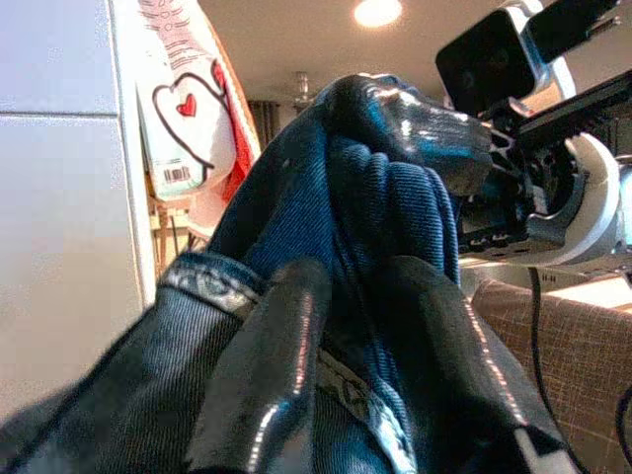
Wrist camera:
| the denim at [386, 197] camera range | 4.3 in. |
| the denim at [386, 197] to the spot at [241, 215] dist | 1.8 in. |
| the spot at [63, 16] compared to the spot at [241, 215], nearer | The spot at [241, 215]. |
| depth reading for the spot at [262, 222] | 4.8 in. |
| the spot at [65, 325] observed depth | 11.7 in. |
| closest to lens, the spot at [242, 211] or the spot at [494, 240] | The spot at [242, 211]. |
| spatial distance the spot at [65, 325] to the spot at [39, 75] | 7.0 in. |
